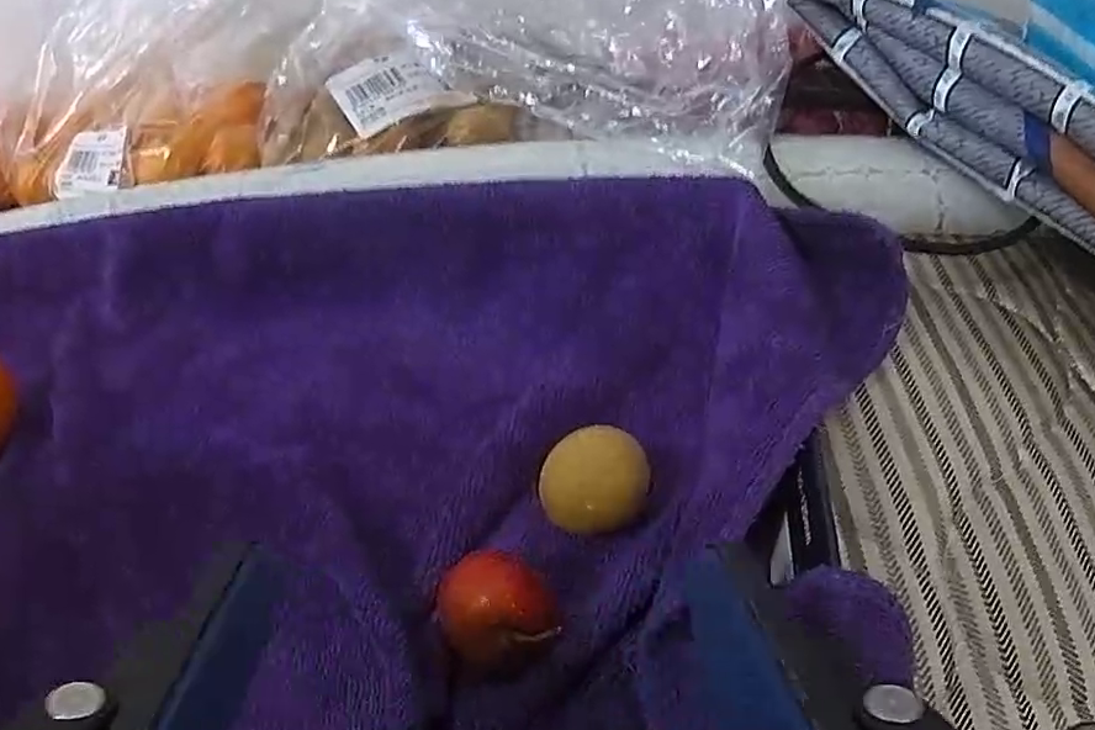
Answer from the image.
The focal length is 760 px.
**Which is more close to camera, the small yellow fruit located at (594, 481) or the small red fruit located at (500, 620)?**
The small red fruit is the nearer one.

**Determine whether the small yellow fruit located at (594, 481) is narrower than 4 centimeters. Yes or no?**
Yes.

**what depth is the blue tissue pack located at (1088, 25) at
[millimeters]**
Around 222 millimeters.

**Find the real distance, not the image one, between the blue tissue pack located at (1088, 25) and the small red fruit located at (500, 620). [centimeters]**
They're about 32.8 centimeters apart.

